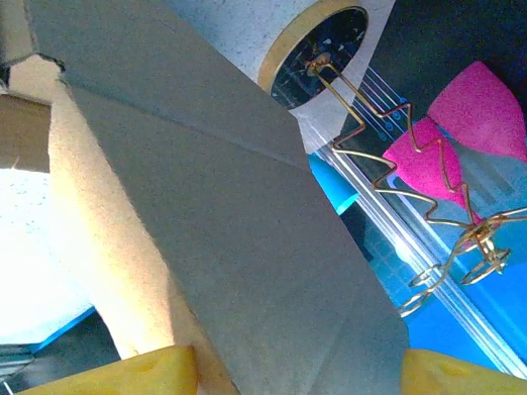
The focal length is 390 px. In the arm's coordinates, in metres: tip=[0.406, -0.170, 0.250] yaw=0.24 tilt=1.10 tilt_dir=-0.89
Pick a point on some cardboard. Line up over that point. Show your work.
Cardboard: at (205, 240)
Where the gripper would land: (177, 216)
Gap right in the image ≈ 0.000 m
Gap up in the image ≈ -0.009 m
Image right, in the arm's axes = (cos(yaw), sin(yaw)) = (cos(0.24), sin(0.24)) = (0.971, 0.238)
Image up, in the arm's axes = (-sin(yaw), cos(yaw)) = (-0.238, 0.971)
Move = gap right × image right + gap up × image up = 0.000 × (0.971, 0.238) + (-0.009) × (-0.238, 0.971) = (0.002, -0.009) m
Target = tip + move = (0.406, -0.170) + (0.002, -0.009) = (0.408, -0.179) m
Distance to move = √(0.002² + (-0.009)²) = 0.009 m
Lined up before the move (within 0.02 m)? 0.009 < 0.02, so yes
